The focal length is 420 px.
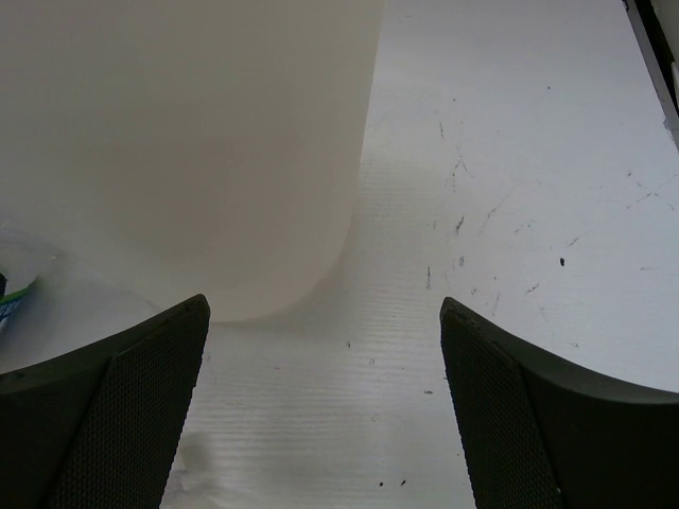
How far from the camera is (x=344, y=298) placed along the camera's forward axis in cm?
25.4

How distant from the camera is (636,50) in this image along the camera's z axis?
339mm

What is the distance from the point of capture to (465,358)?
117 mm

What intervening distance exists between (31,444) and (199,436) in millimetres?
173

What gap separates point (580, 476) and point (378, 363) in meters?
0.177

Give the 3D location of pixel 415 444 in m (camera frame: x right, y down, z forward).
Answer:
(0.040, 0.098, 0.221)

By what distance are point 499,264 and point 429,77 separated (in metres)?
0.164

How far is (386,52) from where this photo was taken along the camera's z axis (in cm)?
33.8

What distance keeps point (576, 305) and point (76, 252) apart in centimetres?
31.8

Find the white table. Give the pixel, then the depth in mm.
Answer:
[509, 191], 284 mm

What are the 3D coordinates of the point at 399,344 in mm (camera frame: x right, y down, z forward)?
(35, 49, 243)

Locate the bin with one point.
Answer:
(180, 137)

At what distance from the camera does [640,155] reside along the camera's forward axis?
0.296 m

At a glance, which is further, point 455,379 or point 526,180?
point 526,180

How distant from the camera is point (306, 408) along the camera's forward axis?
229 mm

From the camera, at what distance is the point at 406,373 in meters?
0.236

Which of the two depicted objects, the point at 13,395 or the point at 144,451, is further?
the point at 144,451

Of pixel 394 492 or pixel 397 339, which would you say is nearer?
pixel 394 492

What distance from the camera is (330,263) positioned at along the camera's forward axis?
263 millimetres
